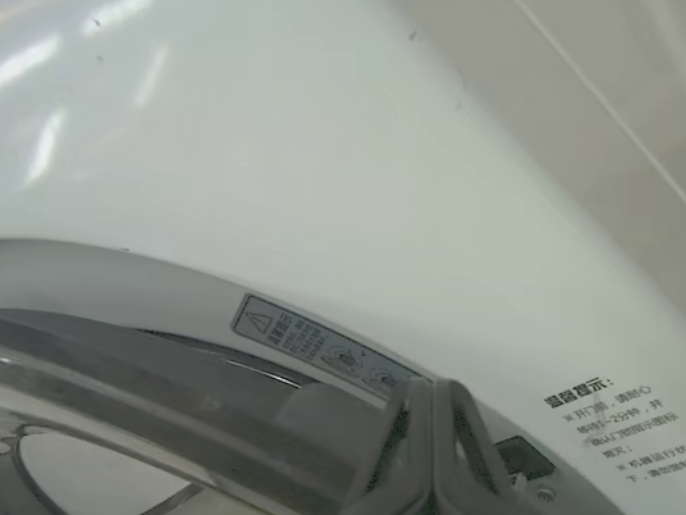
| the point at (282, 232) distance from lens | 6.4 inches. |
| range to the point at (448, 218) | 5.6 inches. |
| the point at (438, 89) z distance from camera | 4.9 inches. |
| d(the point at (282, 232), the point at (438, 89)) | 2.2 inches. |
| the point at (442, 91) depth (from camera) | 4.9 inches. |
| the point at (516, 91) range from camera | 5.5 inches. |
